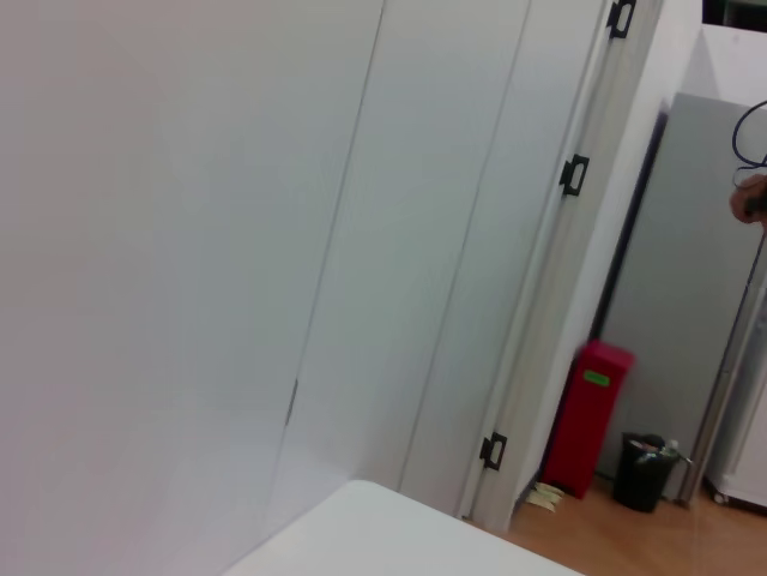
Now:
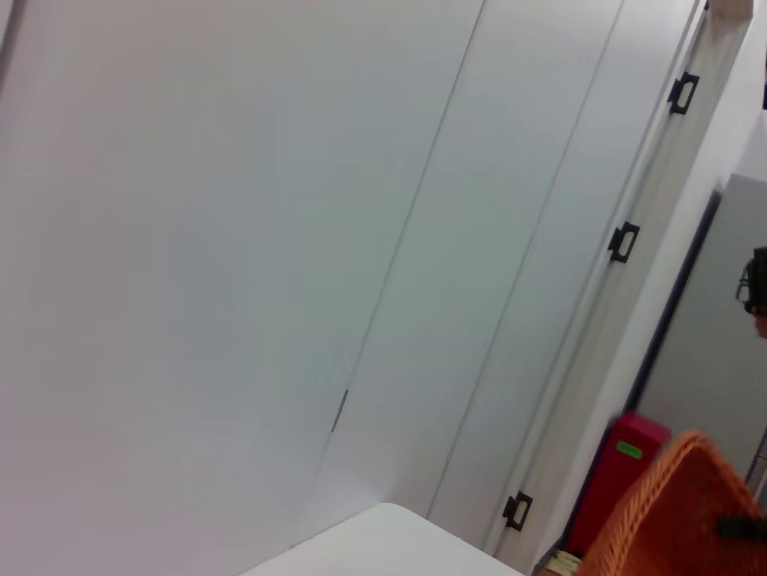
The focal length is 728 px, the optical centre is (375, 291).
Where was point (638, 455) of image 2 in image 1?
[605, 382]
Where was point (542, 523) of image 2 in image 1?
[518, 461]
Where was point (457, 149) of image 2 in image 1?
[386, 112]
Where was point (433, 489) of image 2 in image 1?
[403, 454]
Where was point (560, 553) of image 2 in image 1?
[539, 485]
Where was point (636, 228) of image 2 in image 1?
[586, 160]
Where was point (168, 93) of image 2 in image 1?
[30, 101]
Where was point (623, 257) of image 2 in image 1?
[575, 190]
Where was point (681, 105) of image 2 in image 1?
[620, 28]
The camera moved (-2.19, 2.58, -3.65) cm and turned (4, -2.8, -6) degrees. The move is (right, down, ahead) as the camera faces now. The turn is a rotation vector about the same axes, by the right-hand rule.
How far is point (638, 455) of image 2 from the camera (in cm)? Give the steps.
Same point in image 1: (605, 382)
Lens distortion: small
Without the rotation = (605, 382) rotated by (-4, 2.8, 6) degrees = (634, 462)
Disparity in y = 462 - 455 = 7 px, too small to triangulate
Estimated depth: about 290.8 cm
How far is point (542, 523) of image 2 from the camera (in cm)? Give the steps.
Same point in image 1: (518, 461)
Lens distortion: small
Without the rotation = (518, 461) rotated by (-4, 2.8, 6) degrees = (537, 534)
Disparity in y = 534 - 523 = 11 px
Pixels from centre = 534 - 291 = 243 px
Depth = (focal length * move down - pixels from centre * move ahead) / disparity = (728 * 2.58 - 243 * (-3.65)) / 11 = (1878.24 - (-886.95)) / 11 = 2765.19 / 11 = 251.4 cm
